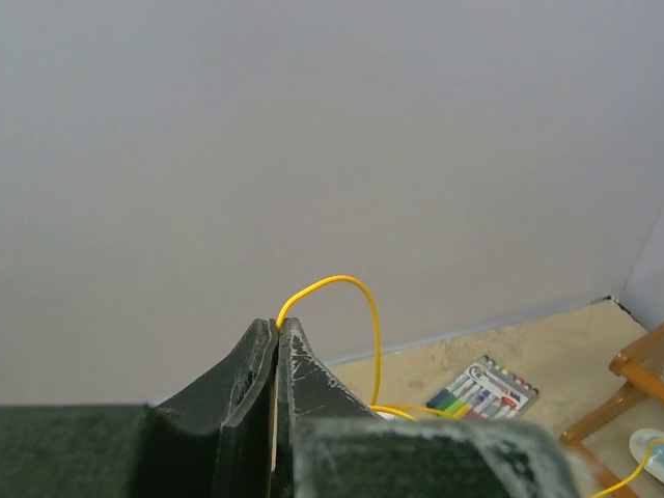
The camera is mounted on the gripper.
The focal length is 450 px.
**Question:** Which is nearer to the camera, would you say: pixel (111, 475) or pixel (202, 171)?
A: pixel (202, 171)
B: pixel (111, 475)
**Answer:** B

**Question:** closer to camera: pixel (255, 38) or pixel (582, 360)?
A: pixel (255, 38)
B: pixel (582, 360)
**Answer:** A

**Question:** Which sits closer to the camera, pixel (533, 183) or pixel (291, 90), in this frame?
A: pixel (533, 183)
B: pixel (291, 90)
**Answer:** B

